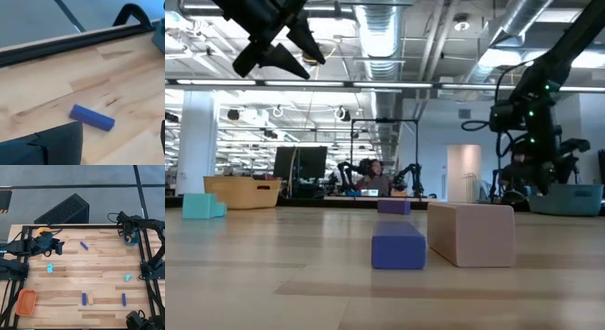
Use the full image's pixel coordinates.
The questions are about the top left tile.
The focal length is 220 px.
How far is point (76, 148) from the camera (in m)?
0.089
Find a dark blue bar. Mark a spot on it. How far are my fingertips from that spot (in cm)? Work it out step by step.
Where the fingertips would meet: pixel (121, 131), depth ≈ 11.0 cm
Dark blue bar: pixel (93, 118), depth ≈ 37.3 cm
Ahead = object depth − fingertip depth = 37.3 − 11.0 = 26.3 cm
Right of the fingertips ≈ -2.4 cm
Down from the fingertips ≈ 2.3 cm
Distance = √(ahead² + right² + down²) = √(26.3² + (-2.4)² + 2.3²) = 26.5 cm
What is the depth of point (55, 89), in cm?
40.3
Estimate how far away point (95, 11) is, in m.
2.186
